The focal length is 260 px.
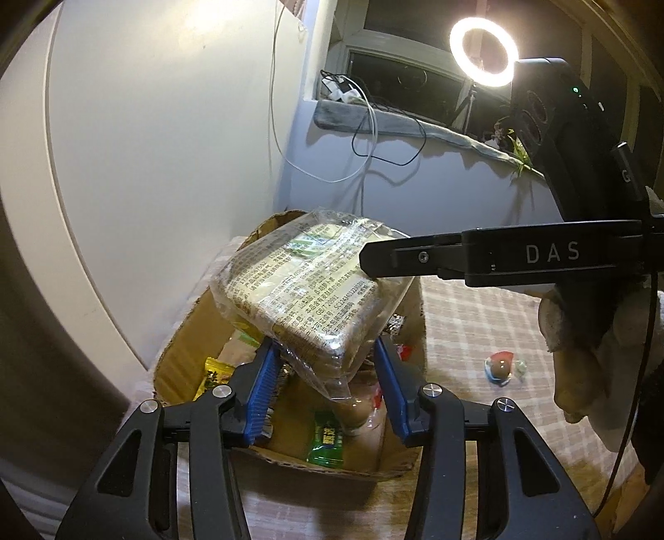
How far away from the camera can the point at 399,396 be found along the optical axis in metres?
0.078

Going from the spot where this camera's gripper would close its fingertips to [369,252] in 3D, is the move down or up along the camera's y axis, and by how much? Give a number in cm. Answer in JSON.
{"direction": "up", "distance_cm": 4.6}

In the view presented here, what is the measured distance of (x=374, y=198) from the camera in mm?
701

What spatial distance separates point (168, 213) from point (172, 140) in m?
0.070

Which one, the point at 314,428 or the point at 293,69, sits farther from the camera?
the point at 293,69

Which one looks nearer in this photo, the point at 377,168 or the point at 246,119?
the point at 246,119

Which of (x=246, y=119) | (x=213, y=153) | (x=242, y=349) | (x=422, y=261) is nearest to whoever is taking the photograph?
(x=422, y=261)

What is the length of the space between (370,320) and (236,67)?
328 mm

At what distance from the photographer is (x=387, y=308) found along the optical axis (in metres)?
0.126

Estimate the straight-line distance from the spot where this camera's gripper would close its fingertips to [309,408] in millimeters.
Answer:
88

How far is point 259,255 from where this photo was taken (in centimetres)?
13.1

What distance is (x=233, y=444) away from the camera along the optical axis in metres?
0.061

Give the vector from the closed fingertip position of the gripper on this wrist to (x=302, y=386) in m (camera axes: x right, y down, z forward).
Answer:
(-0.020, 0.056, 0.065)

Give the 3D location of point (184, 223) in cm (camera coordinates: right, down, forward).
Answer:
(-15.2, -5.6, 23.7)

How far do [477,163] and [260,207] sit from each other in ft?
1.960

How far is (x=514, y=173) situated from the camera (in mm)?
571

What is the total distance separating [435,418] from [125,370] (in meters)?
0.225

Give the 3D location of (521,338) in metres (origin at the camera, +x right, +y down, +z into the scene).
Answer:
(0.277, 0.089, 0.277)

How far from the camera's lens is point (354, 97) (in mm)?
580

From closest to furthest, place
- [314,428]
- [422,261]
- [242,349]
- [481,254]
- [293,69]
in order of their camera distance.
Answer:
[481,254] < [422,261] < [314,428] < [242,349] < [293,69]

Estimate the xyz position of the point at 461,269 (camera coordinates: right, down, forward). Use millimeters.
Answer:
(48, -2, 83)

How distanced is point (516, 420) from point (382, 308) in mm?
83

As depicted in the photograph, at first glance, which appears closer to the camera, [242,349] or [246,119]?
[242,349]

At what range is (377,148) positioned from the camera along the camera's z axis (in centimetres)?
61.3

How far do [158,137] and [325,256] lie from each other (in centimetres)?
17.6

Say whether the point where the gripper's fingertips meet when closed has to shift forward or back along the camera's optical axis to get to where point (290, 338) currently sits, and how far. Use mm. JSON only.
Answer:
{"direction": "back", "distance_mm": 27}

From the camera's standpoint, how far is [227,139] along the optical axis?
0.279 m
